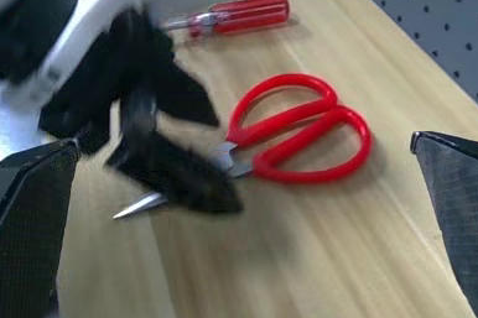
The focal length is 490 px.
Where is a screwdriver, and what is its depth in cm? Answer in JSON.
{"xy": [255, 12], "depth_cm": 39.8}
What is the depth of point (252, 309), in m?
0.24
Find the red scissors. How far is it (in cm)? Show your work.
Location: (330, 114)
Edge pixels: (229, 121), (371, 136)
Apparent size = sqrt((371 - 229)^2 + (136 - 121)^2) = 143 px
Physical size: about 9.0 cm
Distance from the camera = focal length * physical size / apparent size = 490 * 9.0 / 143 = 30.8 cm
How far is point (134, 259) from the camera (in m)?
0.26
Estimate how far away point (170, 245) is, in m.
0.26
